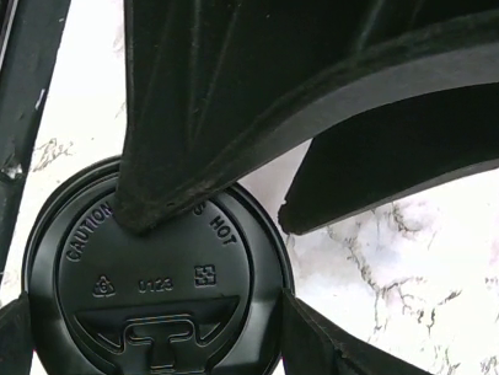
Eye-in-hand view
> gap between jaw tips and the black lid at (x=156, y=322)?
~0.3 in
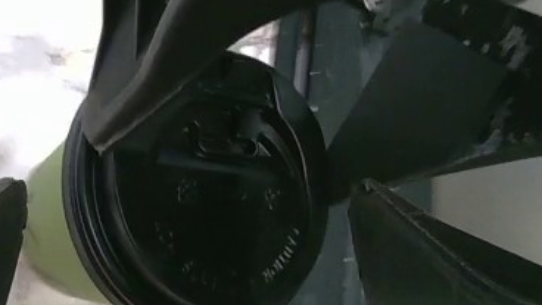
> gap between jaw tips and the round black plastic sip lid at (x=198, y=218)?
~0.6 in
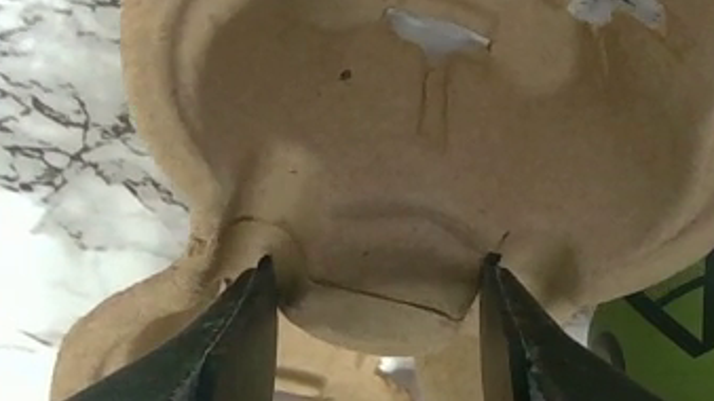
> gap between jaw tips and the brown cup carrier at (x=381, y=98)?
~1.3 in
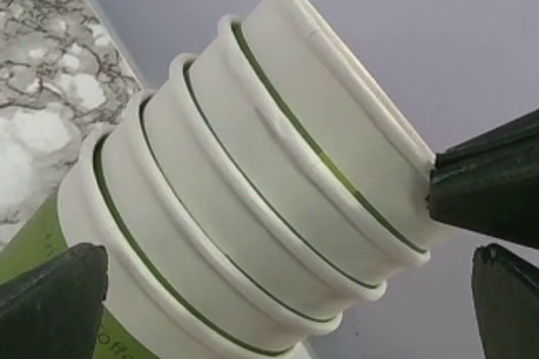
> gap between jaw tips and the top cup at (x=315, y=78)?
~1.6 in
